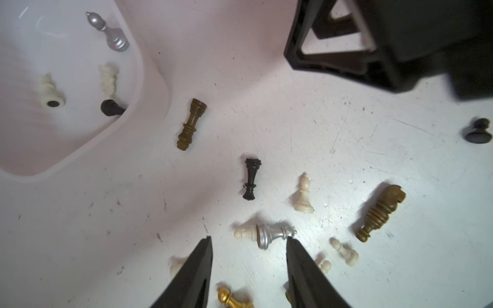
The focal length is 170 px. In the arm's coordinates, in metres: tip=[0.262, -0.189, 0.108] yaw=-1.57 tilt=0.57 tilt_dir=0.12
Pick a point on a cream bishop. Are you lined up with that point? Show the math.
Cream bishop: at (302, 194)
Spot straight below the gripper: (254, 208)
Gap right in the picture ≈ 0.053 m
Gap up in the picture ≈ 0.014 m
Picture right, in the arm's axes = (cos(yaw), sin(yaw)) = (cos(-1.57), sin(-1.57)) = (0.001, -1.000)
Picture up, in the arm's axes = (-sin(yaw), cos(yaw)) = (1.000, 0.001)
Move = gap right × picture right + gap up × picture up = 0.053 × (0.001, -1.000) + 0.014 × (1.000, 0.001) = (0.014, -0.053) m
Target = tip + move = (0.262, -0.189) + (0.014, -0.053) = (0.276, -0.242) m
Distance to move = √(0.014² + (-0.053)²) = 0.055 m
Lined up (within 0.02 m)? 0.055 ≥ 0.02, so no
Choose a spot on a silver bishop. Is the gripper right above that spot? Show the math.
Silver bishop: at (109, 33)
Spot straight below the gripper: (254, 208)
Gap right in the picture ≈ -0.164 m
Gap up in the picture ≈ 0.185 m
Picture right, in the arm's axes = (cos(yaw), sin(yaw)) = (cos(-1.57), sin(-1.57)) = (0.001, -1.000)
Picture up, in the arm's axes = (-sin(yaw), cos(yaw)) = (1.000, 0.001)
Move = gap right × picture right + gap up × picture up = -0.164 × (0.001, -1.000) + 0.185 × (1.000, 0.001) = (0.185, 0.164) m
Target = tip + move = (0.262, -0.189) + (0.185, 0.164) = (0.447, -0.025) m
Distance to move = √(0.185² + 0.164²) = 0.247 m
Lined up (within 0.02 m)? 0.247 ≥ 0.02, so no
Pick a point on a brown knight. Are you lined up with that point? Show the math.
Brown knight: at (380, 211)
Spot straight below the gripper: (254, 208)
Gap right in the picture ≈ 0.125 m
Gap up in the picture ≈ 0.001 m
Picture right, in the arm's axes = (cos(yaw), sin(yaw)) = (cos(-1.57), sin(-1.57)) = (0.001, -1.000)
Picture up, in the arm's axes = (-sin(yaw), cos(yaw)) = (1.000, 0.001)
Move = gap right × picture right + gap up × picture up = 0.125 × (0.001, -1.000) + 0.001 × (1.000, 0.001) = (0.001, -0.125) m
Target = tip + move = (0.262, -0.189) + (0.001, -0.125) = (0.263, -0.314) m
Distance to move = √(0.001² + (-0.125)²) = 0.125 m
Lined up (within 0.02 m)? 0.125 ≥ 0.02, so no
